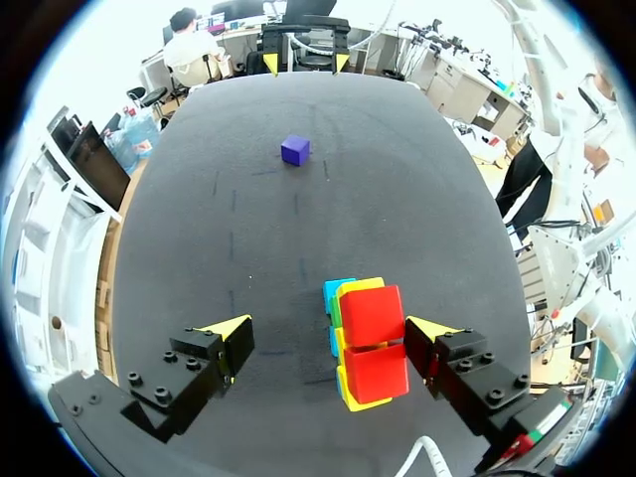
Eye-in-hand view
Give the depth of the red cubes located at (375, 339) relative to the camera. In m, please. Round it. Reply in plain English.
From the lens, the red cubes located at (375, 339) is about 0.10 metres away.
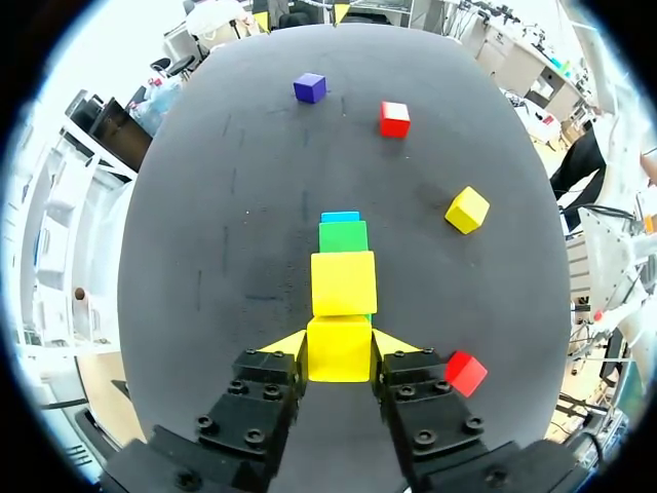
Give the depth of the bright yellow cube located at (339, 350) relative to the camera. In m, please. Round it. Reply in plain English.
From the lens, the bright yellow cube located at (339, 350) is about 0.10 metres away.
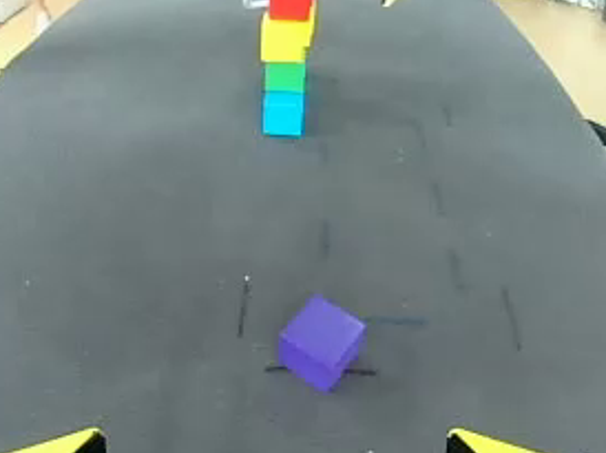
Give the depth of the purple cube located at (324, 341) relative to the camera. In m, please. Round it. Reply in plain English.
From the lens, the purple cube located at (324, 341) is about 0.21 metres away.
